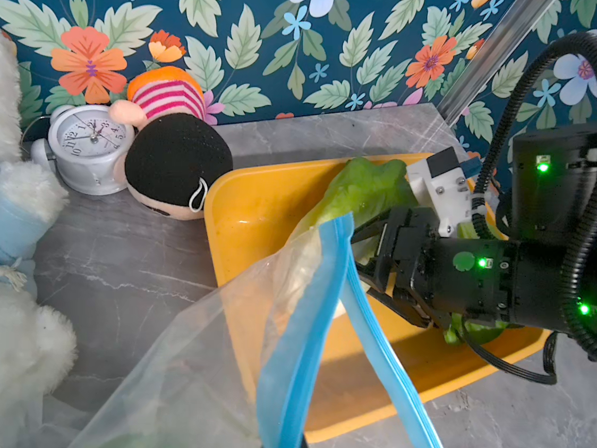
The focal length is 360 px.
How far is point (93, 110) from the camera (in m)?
0.381
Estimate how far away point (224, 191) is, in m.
0.357
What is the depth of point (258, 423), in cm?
8.2
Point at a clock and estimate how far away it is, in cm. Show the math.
Pixel: (86, 141)
Opposite edges: (74, 189), (88, 105)
Size in pixels = √((88 − 74)² + (189 − 105)²) = 85 px
Actual size ≈ 8.7 cm
Distance from the camera = focal length × actual size / size in pixels = 360 × 8.7 / 85 = 36.8 cm
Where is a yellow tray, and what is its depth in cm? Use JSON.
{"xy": [259, 201], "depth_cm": 40.3}
